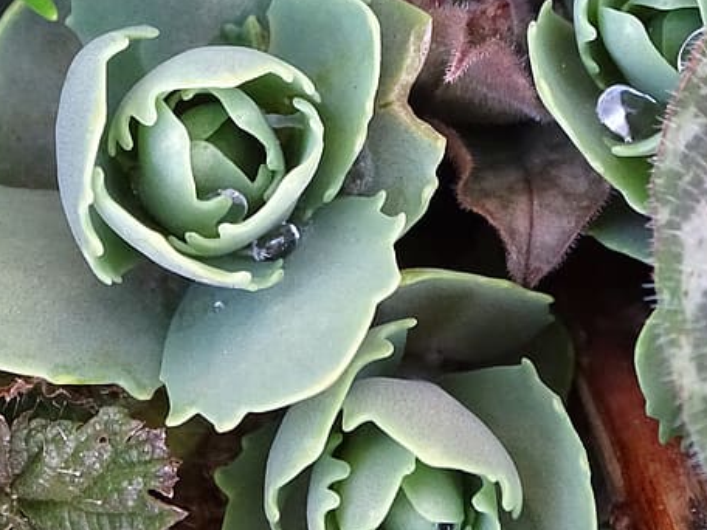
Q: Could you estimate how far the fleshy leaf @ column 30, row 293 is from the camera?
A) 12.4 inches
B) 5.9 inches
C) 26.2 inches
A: B)
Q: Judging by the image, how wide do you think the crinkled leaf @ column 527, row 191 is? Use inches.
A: 0.3 inches.
